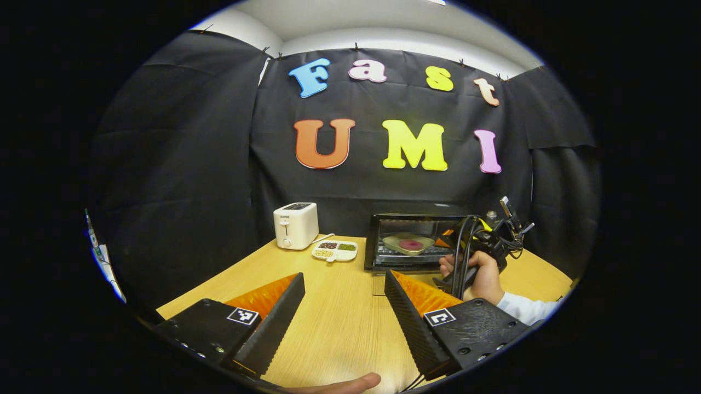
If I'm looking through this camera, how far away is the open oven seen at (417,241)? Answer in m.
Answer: Around 0.528 metres.
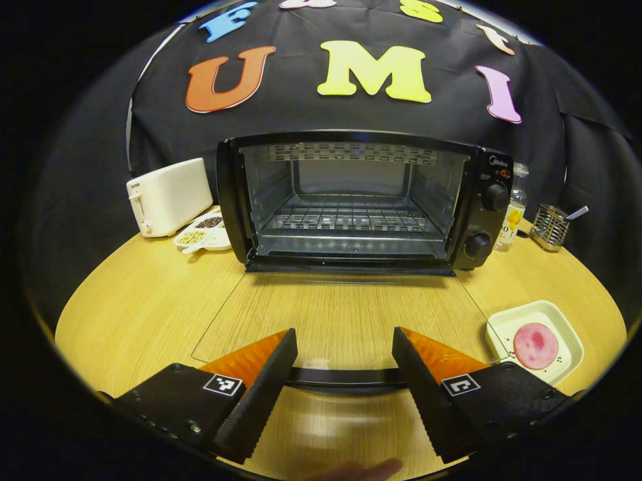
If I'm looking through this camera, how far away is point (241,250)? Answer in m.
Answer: Around 0.252 metres.
